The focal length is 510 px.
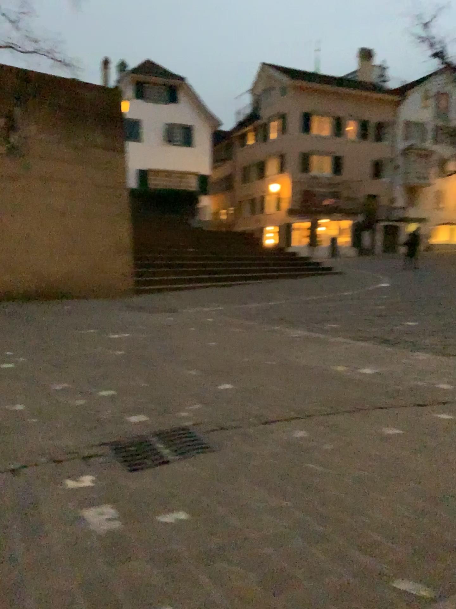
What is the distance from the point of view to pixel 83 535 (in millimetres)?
1644

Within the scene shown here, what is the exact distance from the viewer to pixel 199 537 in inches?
63.3

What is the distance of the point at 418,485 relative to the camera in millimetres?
1963

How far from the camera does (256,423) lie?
2824 millimetres

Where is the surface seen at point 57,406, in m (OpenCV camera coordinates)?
(-1.03, 0.66, 3.07)

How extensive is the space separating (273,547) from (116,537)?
0.50 m

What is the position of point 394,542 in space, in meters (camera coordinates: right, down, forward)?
(0.51, 0.75, 1.55)

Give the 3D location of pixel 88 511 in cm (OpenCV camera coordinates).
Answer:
(-50, 76, 181)

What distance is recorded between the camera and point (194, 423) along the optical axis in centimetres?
286

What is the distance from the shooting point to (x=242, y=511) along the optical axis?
70.7 inches

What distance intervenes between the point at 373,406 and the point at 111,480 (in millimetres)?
1663

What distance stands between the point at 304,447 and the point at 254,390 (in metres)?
1.05

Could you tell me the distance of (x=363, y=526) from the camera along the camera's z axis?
1.66 m

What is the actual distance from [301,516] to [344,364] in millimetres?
2528

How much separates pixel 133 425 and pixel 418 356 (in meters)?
2.71

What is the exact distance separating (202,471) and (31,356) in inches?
97.7

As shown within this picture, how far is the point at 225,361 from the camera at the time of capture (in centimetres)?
420

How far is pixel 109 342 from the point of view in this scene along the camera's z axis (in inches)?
186
